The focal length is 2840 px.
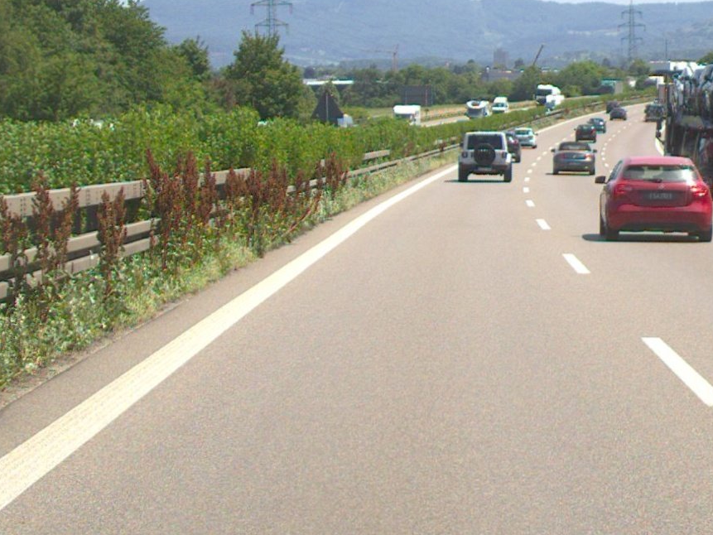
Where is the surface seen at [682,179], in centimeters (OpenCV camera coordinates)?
(521, -139, 4510)

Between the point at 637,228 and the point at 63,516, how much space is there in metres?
33.9

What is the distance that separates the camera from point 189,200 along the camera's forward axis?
28.7 metres

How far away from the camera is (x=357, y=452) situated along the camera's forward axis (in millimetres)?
14579

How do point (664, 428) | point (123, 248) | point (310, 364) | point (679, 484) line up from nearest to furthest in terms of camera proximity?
point (679, 484) → point (664, 428) → point (310, 364) → point (123, 248)

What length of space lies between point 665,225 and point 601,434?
97.6 feet

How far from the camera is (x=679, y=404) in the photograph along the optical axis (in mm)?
17293

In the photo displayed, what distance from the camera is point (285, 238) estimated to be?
127 feet

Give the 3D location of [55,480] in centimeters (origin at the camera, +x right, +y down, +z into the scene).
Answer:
(-140, 98, 1328)

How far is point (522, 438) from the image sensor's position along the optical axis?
15196mm

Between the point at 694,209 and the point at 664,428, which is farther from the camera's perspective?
the point at 694,209

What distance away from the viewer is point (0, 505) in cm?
1235

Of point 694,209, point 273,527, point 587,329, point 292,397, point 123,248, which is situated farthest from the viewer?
point 694,209

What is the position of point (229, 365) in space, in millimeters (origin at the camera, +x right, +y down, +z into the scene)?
(-894, 687, 20158)

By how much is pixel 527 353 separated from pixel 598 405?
427cm

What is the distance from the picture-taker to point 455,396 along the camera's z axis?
17.9 meters

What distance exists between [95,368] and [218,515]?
8004 mm

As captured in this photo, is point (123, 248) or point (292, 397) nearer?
point (292, 397)

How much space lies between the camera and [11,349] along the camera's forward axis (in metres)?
17.0

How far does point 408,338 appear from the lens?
913 inches

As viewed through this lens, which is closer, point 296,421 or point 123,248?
point 296,421

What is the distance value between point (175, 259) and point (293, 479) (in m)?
16.7

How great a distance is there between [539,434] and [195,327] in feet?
29.5
